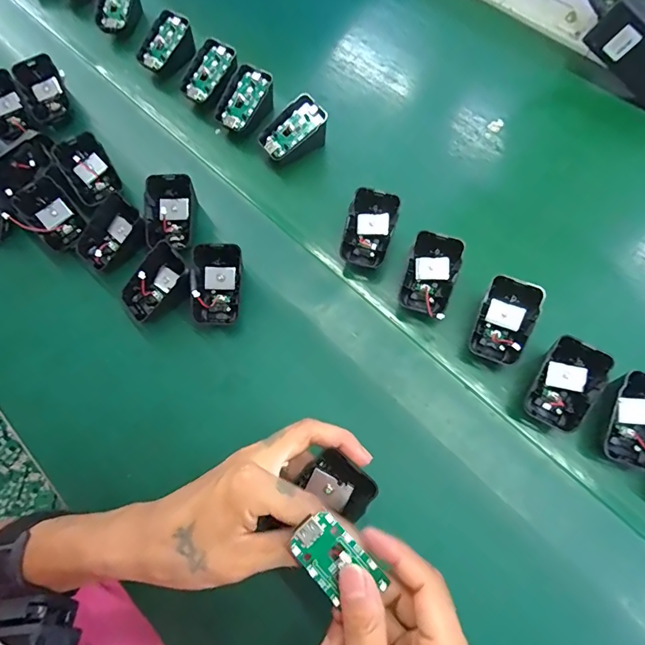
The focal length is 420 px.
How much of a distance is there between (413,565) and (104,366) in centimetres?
31.1

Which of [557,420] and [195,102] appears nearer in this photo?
[557,420]

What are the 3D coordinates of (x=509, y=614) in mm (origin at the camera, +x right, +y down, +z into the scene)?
(131, 205, 292)

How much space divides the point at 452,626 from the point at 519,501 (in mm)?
133

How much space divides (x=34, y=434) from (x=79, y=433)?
40 mm

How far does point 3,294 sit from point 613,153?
2.194ft

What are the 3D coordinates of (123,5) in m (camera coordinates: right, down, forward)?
(-0.248, -0.395, 0.517)

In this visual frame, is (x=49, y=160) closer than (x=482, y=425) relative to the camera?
No

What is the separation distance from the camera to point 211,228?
1.389 feet

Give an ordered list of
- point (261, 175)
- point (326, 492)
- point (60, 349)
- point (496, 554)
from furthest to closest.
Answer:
point (261, 175)
point (60, 349)
point (496, 554)
point (326, 492)

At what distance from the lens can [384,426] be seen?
0.35 meters

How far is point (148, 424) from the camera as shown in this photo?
0.40m

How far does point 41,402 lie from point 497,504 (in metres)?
0.40

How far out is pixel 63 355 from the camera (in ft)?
1.23

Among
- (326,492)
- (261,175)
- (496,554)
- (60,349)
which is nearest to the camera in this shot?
(326,492)

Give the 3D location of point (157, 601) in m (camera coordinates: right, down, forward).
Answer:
(-0.119, 0.202, 0.300)

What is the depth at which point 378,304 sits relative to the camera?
38.9cm

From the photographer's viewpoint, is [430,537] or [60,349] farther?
[60,349]

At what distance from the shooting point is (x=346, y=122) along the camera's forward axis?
0.46 metres

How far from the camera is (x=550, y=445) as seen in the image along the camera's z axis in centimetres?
33.9

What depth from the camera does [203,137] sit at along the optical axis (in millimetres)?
466

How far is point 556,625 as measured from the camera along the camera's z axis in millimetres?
289

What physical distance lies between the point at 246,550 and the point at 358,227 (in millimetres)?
278
